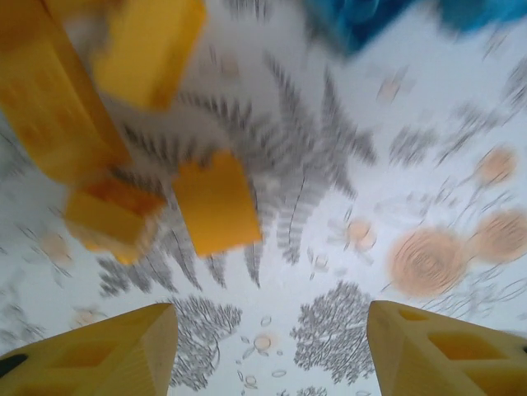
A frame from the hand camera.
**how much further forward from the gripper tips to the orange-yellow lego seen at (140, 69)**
54 mm.

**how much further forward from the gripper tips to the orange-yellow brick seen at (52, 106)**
62 mm.

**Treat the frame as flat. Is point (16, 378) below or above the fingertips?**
Below.

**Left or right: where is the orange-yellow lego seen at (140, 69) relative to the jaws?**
Left.

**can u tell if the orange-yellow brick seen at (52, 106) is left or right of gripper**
Left.

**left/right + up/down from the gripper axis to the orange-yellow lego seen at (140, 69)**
Left: 47 mm, up: 63 mm.

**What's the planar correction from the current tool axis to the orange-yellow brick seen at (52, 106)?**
Left: 88 mm, up: 49 mm.

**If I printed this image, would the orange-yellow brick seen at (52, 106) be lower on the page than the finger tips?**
No.

